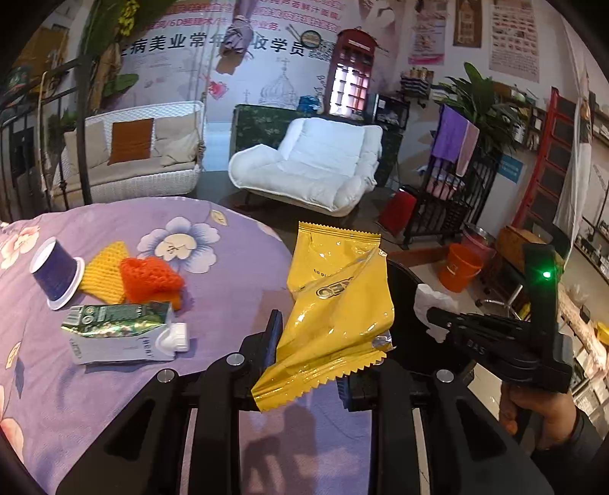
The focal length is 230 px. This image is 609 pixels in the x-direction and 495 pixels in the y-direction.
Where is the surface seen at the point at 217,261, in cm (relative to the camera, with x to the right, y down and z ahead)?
(-11.9, 0.8, 29.9)

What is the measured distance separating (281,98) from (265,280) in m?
2.516

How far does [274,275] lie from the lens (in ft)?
0.971

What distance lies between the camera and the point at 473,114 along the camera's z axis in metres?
1.307

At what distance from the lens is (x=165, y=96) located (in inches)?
63.64

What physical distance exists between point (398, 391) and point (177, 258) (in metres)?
0.312

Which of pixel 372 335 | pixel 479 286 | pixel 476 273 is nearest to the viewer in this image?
pixel 372 335

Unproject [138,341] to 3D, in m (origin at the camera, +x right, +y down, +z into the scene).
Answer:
(-0.144, 0.074, 0.153)

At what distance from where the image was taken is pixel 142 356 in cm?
15.8

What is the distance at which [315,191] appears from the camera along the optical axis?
3.676 feet

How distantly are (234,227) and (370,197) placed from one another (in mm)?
2101

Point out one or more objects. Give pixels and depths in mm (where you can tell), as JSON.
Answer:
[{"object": "flattened green carton", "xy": [122, 336], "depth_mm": 143}, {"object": "upturned blue cup", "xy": [56, 274]}, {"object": "yellow wrapper", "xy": [335, 304], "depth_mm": 89}, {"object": "tabletop", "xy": [235, 259], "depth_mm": 308}]

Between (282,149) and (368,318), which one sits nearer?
(368,318)

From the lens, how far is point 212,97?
183.7 centimetres

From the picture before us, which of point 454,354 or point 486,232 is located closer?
point 454,354

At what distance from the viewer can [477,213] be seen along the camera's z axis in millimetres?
1685

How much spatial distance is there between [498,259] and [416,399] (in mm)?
1990

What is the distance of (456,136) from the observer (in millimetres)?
1053
